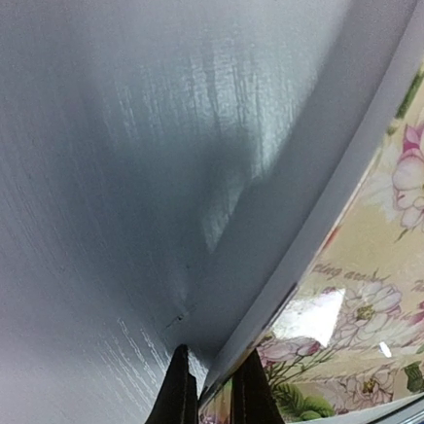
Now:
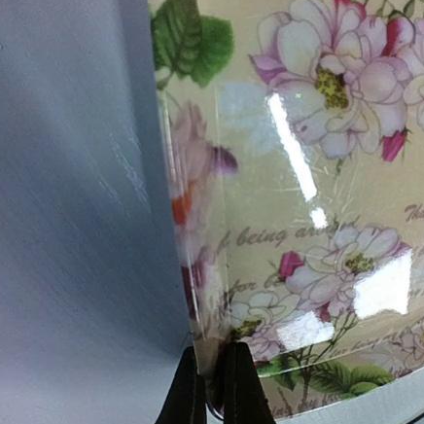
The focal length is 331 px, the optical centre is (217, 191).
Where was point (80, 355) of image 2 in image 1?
[47, 320]
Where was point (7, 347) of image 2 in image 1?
out of view
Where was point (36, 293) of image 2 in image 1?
[20, 240]
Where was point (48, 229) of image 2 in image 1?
[65, 168]
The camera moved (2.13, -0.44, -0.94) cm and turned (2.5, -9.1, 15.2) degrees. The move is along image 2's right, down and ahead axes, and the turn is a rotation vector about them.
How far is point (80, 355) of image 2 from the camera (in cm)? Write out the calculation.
Same point in image 1: (47, 320)
Lens distortion: too large to triangulate
Estimated depth: about 9.1 cm
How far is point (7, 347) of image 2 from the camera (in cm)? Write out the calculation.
Same point in image 1: out of view, so can't triangulate
Estimated depth: about 8.6 cm
